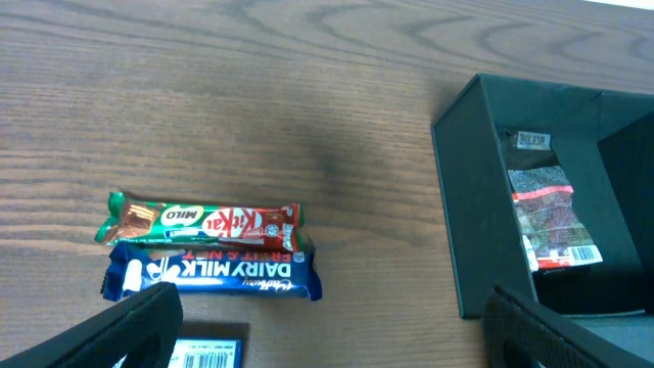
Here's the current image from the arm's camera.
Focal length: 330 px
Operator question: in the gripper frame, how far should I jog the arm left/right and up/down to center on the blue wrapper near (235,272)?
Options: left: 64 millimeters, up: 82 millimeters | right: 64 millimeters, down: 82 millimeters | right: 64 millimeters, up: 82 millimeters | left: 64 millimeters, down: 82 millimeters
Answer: left: 64 millimeters, down: 82 millimeters
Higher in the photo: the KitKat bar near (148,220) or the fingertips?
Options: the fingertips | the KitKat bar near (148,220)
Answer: the KitKat bar near (148,220)
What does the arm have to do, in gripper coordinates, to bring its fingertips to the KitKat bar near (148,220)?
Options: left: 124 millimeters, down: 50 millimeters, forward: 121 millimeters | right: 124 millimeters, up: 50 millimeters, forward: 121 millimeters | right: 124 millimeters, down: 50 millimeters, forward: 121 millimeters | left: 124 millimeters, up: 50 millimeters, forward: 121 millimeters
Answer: left: 124 millimeters, down: 50 millimeters, forward: 121 millimeters
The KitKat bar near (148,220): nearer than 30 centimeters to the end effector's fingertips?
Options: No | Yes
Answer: Yes
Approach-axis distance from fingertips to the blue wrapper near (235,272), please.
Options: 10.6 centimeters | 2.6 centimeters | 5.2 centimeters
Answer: 10.6 centimeters
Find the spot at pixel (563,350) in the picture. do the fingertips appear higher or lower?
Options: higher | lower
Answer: higher
